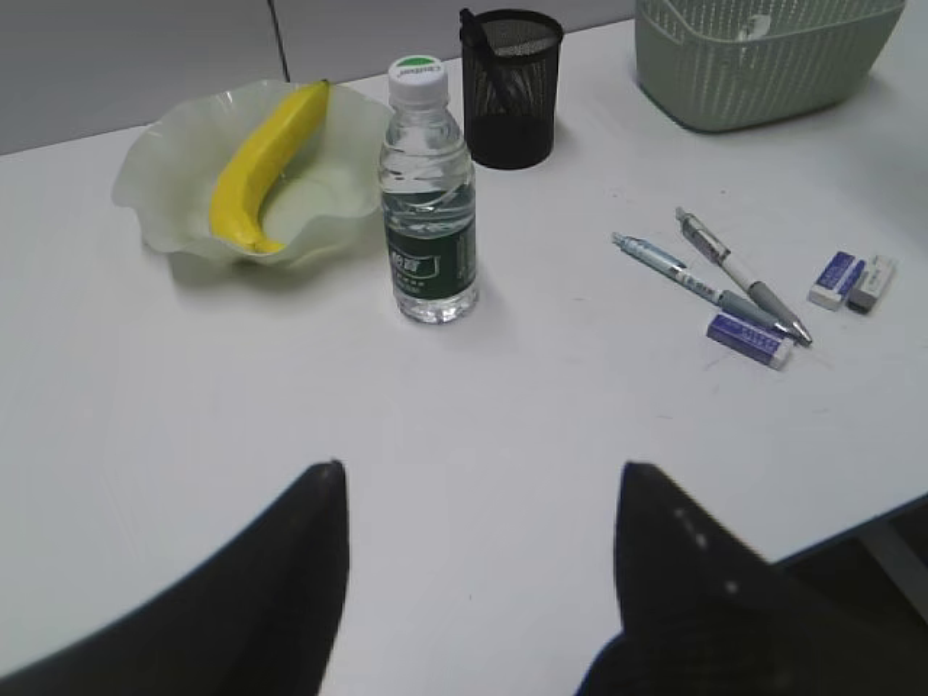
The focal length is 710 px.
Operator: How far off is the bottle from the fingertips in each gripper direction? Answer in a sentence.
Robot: The arm brings its fingertips to the bottle by translating the gripper 1.0 inches to the left, 0.5 inches up and 11.9 inches forward.
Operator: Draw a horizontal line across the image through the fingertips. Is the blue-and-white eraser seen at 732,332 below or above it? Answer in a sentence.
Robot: The blue-and-white eraser seen at 732,332 appears above the fingertips in the image.
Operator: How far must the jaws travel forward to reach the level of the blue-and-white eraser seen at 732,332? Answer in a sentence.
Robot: Along the tool axis, the blue-and-white eraser seen at 732,332 sits beyond the tool tip by 12.8 inches.
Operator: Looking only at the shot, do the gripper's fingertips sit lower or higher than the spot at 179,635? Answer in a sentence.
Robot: In the shot, the gripper's fingertips appear higher than the spot at 179,635.
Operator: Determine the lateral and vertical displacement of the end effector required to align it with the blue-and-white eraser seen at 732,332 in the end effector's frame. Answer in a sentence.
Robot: In the gripper's own frame, pointing the fingers straight at the blue-and-white eraser seen at 732,332 calls for a shift of 6.6 inches to the right and 3.7 inches down.
